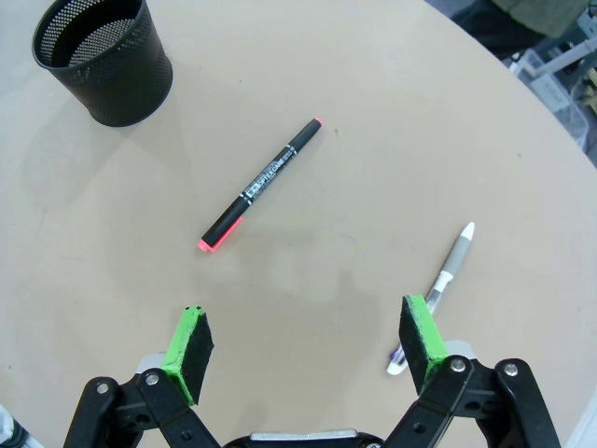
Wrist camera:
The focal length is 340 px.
Give a pixel on the white-grey pen, and its distance along the optical axis in millimetres. If something is missing from the image, reply "can't see it".

<440, 280>, 255 millimeters

Are the camera and the surface at <263, 426> separated by more than 100 millimeters? (Y/N)

Y

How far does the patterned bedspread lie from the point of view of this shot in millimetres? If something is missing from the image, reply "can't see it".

can't see it

